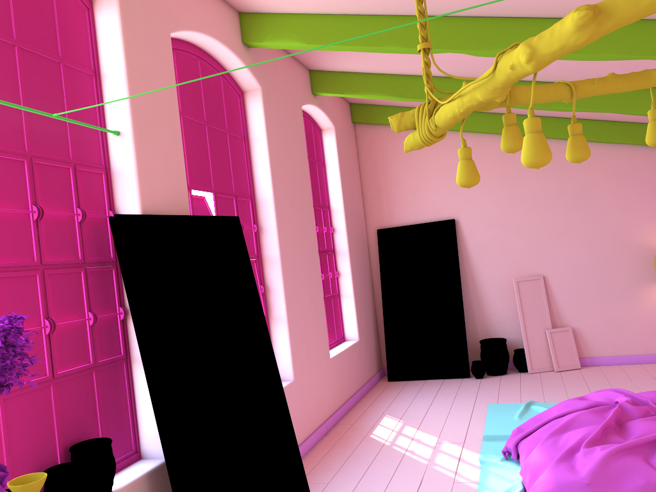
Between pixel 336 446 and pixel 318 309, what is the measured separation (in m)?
1.46

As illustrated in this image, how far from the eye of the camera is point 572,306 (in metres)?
7.72

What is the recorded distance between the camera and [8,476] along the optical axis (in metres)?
2.01

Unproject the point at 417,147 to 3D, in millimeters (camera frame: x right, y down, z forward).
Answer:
(427, -504, 2714)

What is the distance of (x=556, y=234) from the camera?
25.5 feet

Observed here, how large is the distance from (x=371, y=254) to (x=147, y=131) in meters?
5.36

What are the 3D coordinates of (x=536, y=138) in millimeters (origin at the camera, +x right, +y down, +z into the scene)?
(706, -387, 1922)

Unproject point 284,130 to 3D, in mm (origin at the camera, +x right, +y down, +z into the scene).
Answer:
(-454, -1263, 5872)

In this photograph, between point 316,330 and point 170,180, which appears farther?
point 316,330

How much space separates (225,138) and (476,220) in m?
4.30

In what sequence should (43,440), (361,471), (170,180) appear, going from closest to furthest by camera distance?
(43,440), (170,180), (361,471)

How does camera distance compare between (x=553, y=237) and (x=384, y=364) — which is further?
(x=384, y=364)

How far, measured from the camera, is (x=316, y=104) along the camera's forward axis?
7.00m

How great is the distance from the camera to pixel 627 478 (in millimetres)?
3429

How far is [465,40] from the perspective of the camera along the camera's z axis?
4517mm

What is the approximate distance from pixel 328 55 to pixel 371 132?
99.6 inches

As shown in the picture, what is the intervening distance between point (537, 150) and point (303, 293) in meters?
4.14

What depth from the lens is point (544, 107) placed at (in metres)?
6.05

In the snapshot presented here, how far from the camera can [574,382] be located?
6915mm

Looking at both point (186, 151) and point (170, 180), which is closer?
point (170, 180)

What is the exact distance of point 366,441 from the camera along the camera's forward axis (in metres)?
5.56

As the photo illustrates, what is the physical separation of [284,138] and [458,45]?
2.04 metres

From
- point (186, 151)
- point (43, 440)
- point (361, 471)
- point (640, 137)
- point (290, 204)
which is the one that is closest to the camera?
point (43, 440)
